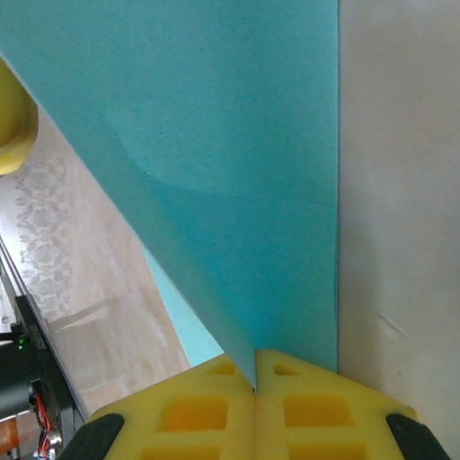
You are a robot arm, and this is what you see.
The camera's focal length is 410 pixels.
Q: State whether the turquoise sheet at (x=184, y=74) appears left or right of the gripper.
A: Left
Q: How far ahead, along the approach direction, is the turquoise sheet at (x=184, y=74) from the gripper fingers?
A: Around 2 cm
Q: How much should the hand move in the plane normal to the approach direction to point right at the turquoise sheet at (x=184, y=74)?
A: Left by 1 cm; up by 6 cm
